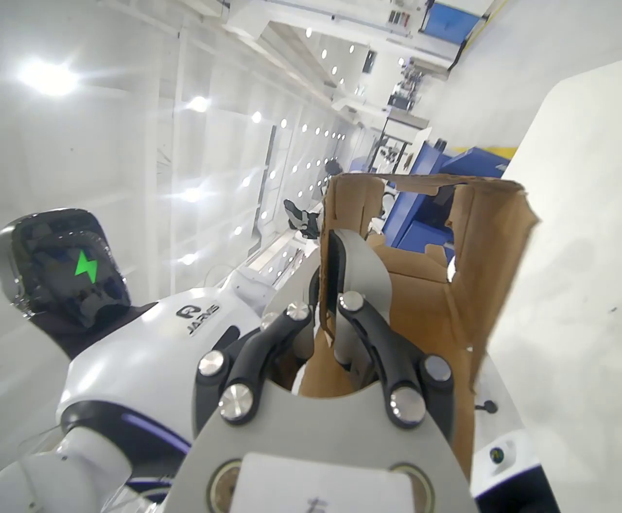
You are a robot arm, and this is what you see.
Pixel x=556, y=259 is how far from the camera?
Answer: The camera's distance to pixel x=556, y=259 comes out to 39.7 centimetres.
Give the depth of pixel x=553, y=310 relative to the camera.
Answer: From the viewpoint of this photo, pixel x=553, y=310 is 36.7 centimetres away.
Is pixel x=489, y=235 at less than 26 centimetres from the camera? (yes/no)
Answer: Yes
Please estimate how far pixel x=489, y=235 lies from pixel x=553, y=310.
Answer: The straight-line distance between pixel x=489, y=235 and pixel x=553, y=310 is 39.0 centimetres.
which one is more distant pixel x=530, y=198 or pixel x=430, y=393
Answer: Of pixel x=530, y=198 and pixel x=430, y=393, the one with the larger depth is pixel x=530, y=198.
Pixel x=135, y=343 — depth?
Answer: The estimated depth of pixel x=135, y=343 from the camera is 31.3 centimetres.
